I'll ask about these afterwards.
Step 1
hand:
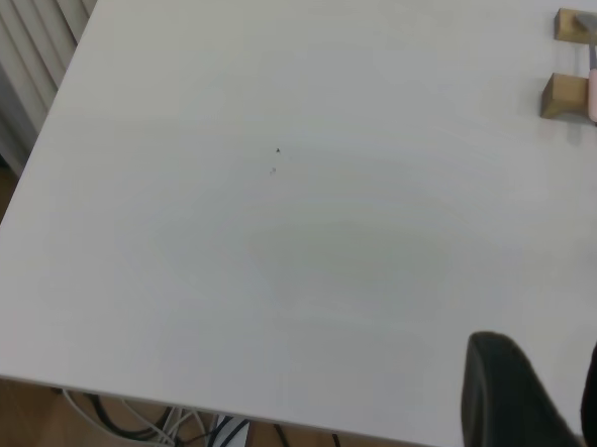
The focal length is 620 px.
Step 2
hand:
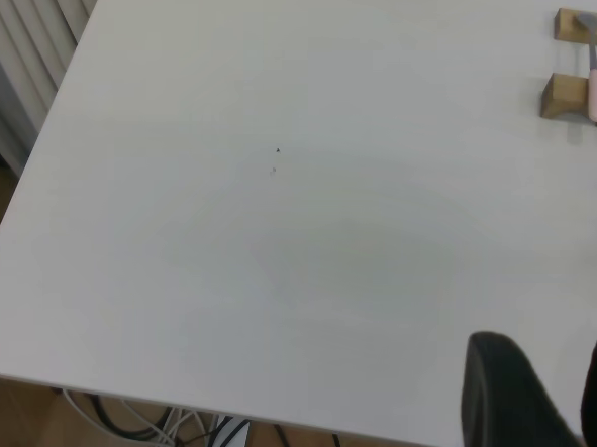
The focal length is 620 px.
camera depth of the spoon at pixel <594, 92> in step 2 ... 53.6 cm
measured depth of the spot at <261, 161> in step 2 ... 55.4 cm
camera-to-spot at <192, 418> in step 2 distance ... 135.9 cm
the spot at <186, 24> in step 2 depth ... 63.3 cm
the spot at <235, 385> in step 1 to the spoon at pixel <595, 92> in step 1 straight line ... 39.1 cm
